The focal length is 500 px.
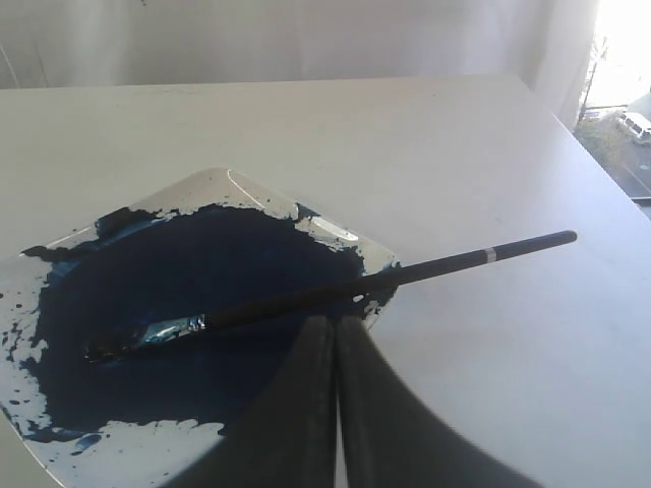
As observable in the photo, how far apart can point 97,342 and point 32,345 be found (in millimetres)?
41

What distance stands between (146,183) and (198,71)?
0.356m

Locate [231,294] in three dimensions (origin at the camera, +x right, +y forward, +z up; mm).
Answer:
(-65, 353, -50)

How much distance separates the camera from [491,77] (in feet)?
2.278

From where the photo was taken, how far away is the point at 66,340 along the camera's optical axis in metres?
0.325

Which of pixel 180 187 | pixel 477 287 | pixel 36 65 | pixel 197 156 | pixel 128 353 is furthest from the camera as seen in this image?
pixel 36 65

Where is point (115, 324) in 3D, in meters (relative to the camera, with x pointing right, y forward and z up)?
(-0.139, 0.335, -0.068)

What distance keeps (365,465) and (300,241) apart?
0.331m

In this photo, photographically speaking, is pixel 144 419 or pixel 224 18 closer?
pixel 144 419

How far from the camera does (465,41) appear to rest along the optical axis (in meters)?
0.773

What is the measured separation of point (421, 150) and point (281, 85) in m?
0.259

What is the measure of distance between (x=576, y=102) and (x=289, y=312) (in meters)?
0.688

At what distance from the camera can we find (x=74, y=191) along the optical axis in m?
0.482

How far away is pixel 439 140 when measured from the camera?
546 mm

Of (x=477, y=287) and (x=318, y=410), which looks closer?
(x=318, y=410)

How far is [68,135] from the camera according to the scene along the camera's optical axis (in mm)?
583

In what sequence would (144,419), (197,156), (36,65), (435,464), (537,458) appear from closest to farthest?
1. (435,464)
2. (537,458)
3. (144,419)
4. (197,156)
5. (36,65)

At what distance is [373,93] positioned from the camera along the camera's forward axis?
663 millimetres

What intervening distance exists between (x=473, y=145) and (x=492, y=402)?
31.6 centimetres

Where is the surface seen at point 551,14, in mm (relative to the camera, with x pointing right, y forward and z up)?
(332, 739, 304)

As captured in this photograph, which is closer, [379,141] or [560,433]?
[560,433]

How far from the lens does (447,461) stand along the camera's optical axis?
0.212 ft

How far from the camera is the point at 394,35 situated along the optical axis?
76.6 centimetres
